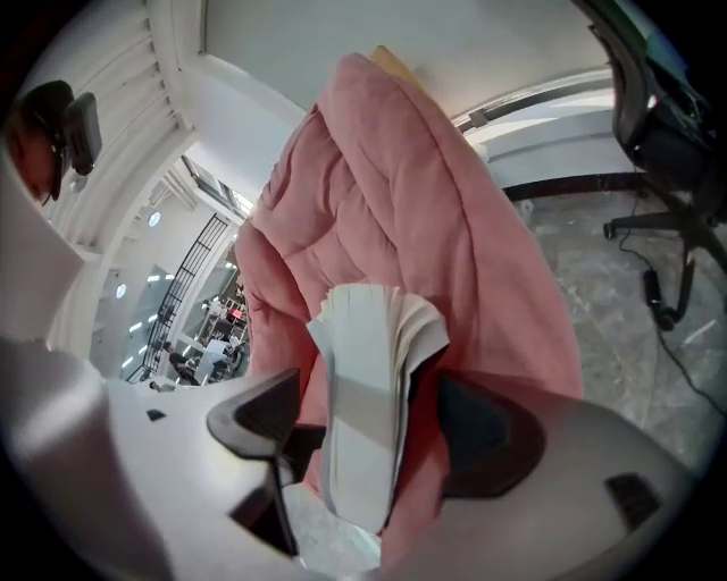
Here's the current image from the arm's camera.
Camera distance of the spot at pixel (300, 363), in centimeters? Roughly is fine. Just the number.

41

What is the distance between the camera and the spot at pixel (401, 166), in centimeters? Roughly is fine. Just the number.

14

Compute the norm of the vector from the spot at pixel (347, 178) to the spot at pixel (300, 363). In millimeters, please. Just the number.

440

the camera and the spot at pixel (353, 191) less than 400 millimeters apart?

yes

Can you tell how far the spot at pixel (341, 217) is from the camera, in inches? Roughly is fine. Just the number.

13

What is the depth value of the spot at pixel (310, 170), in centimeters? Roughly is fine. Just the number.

30

